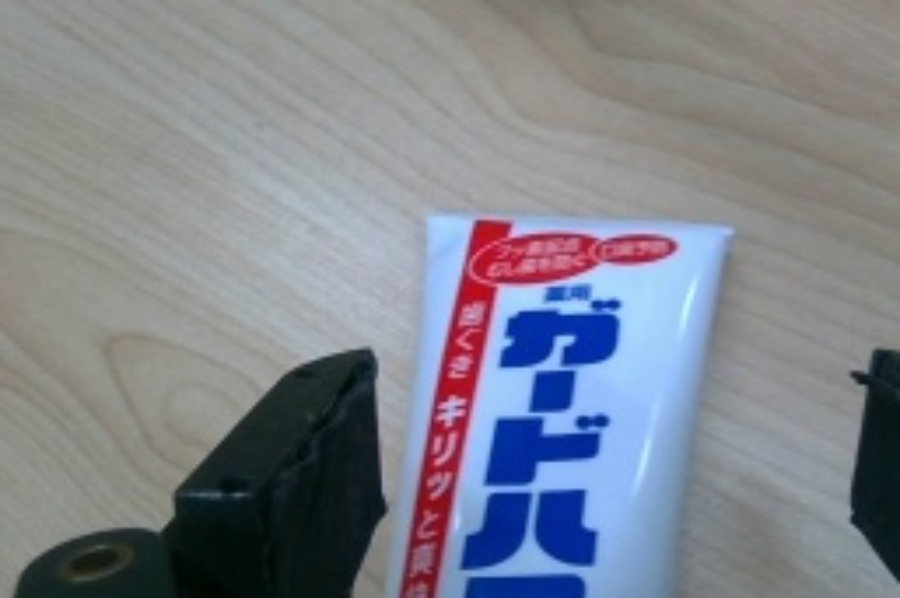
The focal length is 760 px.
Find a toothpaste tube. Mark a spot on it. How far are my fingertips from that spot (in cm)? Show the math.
Where the fingertips would meet: at (612, 393), depth ~ 11.2 cm
Toothpaste tube: at (565, 302), depth ~ 13.6 cm
Forward = object depth - fingertip depth = 13.6 - 11.2 = 2.4 cm
Right of the fingertips ~ -0.6 cm
Down from the fingertips ~ -1.5 cm
Distance = sqrt(forward**2 + right**2 + down**2) = sqrt(2.4**2 + (-0.6)**2 + (-1.5)**2) = 2.9 cm
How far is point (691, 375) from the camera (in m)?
0.134
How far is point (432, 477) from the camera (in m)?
0.121
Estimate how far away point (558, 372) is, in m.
0.129
